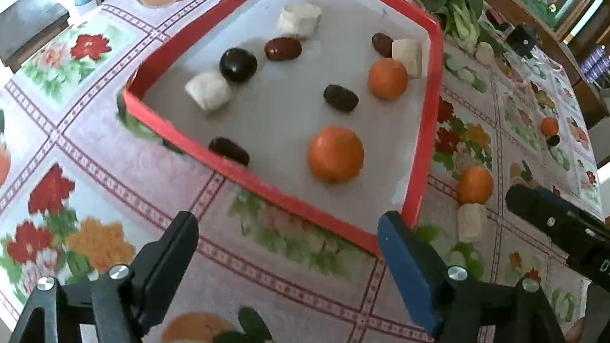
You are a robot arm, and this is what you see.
If the pale white chunk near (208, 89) gets towed away from the middle of the image, which side goes last, left or right?
Answer:
right
Is the horizontal gap from the pale white chunk to the right edge bigger than half the image width?
Answer:
yes
